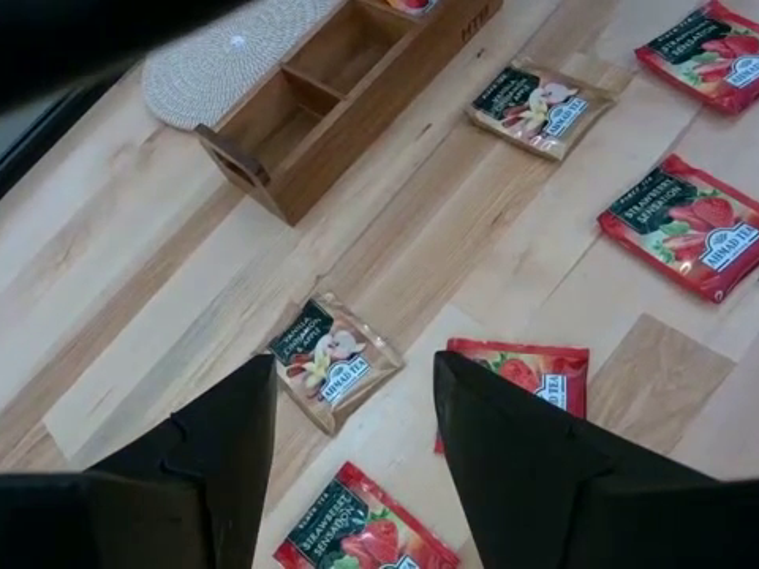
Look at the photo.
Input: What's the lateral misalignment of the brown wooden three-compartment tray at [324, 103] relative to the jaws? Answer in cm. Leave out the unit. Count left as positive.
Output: 0.2
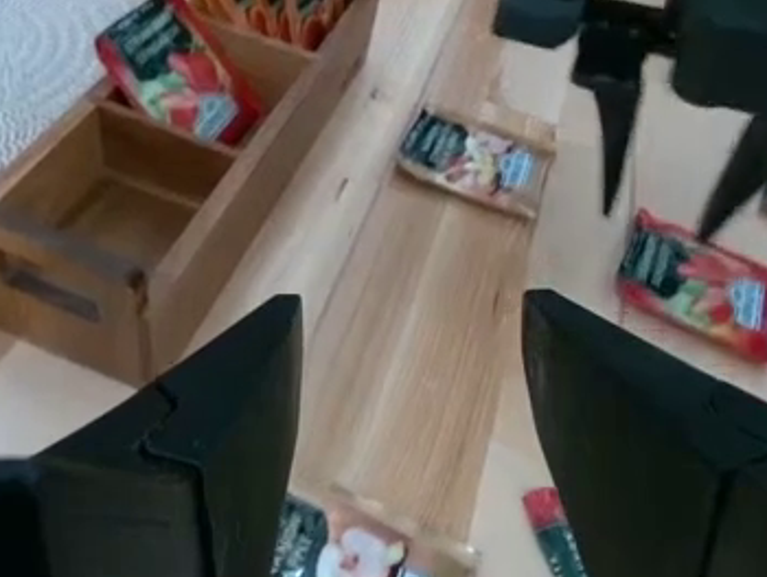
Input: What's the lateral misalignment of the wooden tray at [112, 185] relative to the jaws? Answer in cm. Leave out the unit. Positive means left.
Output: 11.6
